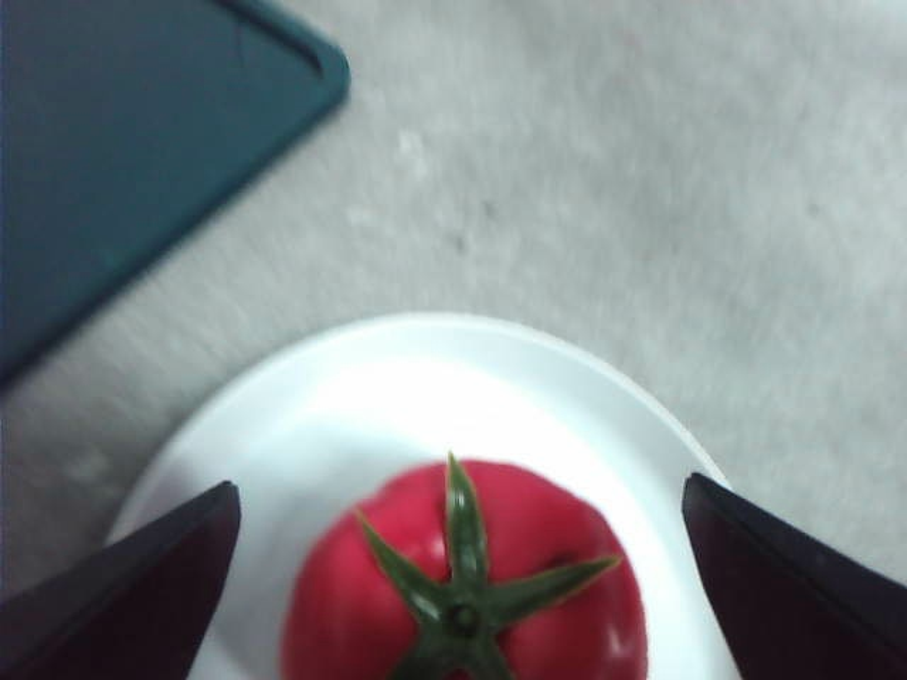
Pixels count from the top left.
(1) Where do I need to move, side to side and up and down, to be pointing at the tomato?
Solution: Just 0.5 centimetres to the right and 1.8 centimetres down.
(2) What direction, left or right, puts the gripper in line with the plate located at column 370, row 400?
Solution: Left, as far as I can tell.
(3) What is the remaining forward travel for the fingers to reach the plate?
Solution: 8.3 centimetres in the pointing direction.
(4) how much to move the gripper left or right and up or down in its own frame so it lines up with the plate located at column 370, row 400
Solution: To line the gripper up with the plate located at column 370, row 400 in its own frame, it should move 3.1 centimetres to the left and 2.0 centimetres down.
